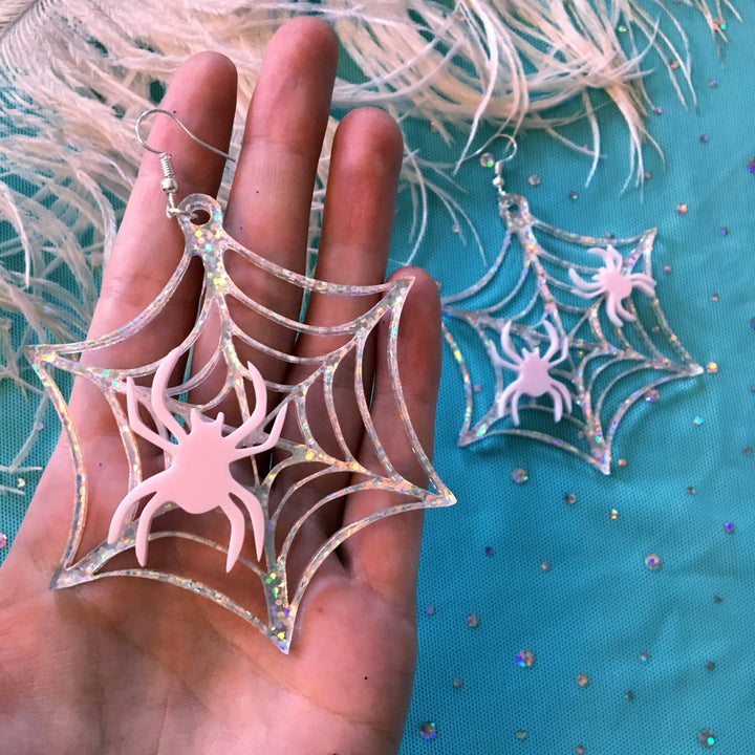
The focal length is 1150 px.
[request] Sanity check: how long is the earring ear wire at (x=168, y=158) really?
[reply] 0.9 inches.
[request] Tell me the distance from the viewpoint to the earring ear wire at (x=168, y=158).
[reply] 9.5 inches.
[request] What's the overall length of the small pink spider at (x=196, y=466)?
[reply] 1.8 inches.
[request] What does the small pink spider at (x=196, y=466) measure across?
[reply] 1.1 inches.
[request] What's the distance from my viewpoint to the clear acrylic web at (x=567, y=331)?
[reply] 12.0 inches.
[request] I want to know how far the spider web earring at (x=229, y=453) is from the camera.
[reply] 8.9 inches.
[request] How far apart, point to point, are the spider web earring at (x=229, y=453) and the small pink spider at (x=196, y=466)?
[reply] 0.3 inches.
